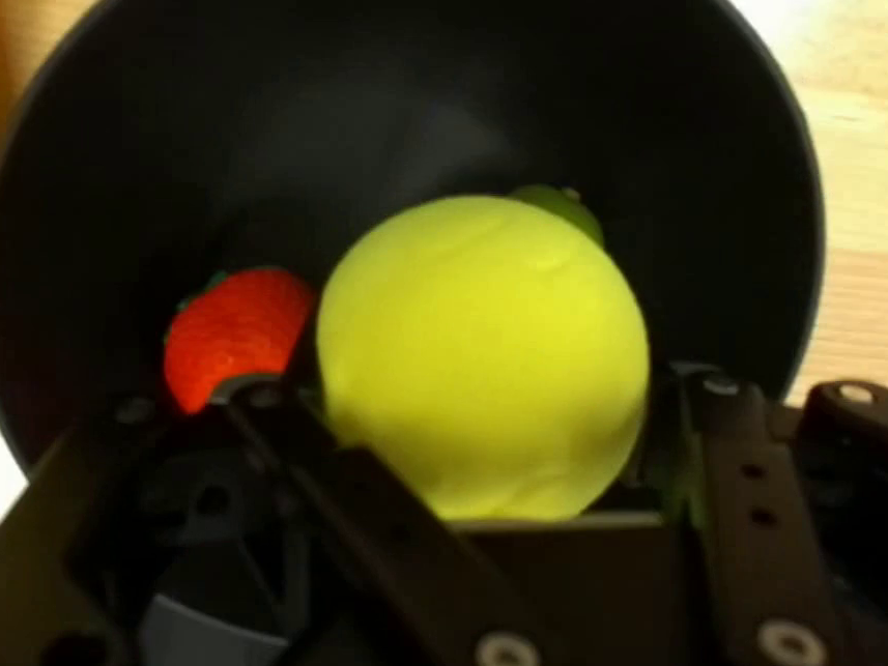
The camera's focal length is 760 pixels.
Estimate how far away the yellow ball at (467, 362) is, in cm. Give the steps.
True size ≈ 5.5 cm
Edge pixels: (321, 379), (648, 342)
Size in the image = √((648 − 321)² + (379 − 342)²) = 329 px
Depth = focal length × true size / size in the image = 760 × 5.5 / 329 = 12.7 cm
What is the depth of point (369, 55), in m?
0.217
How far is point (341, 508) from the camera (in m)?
0.087
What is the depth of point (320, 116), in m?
0.230
